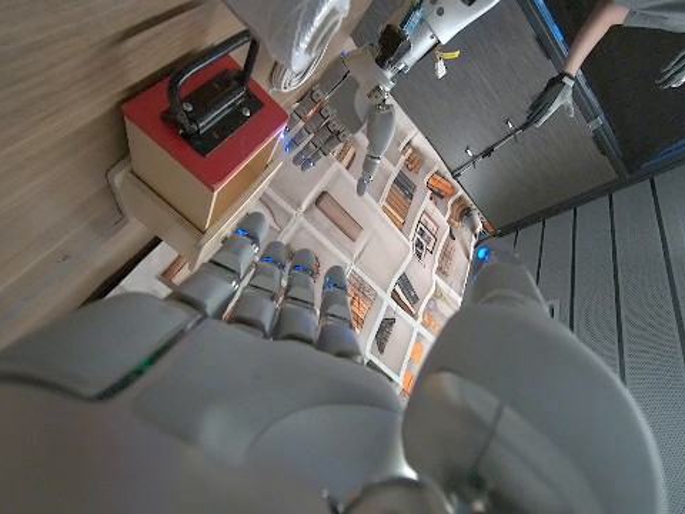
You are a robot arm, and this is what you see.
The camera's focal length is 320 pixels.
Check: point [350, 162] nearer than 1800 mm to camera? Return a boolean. true
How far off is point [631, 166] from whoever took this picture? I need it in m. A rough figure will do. 1.75 m
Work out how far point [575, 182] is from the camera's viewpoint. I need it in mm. 1964 mm
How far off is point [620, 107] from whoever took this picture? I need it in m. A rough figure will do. 1.62 m
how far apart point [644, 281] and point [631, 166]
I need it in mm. 736 mm
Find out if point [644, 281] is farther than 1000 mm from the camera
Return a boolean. true
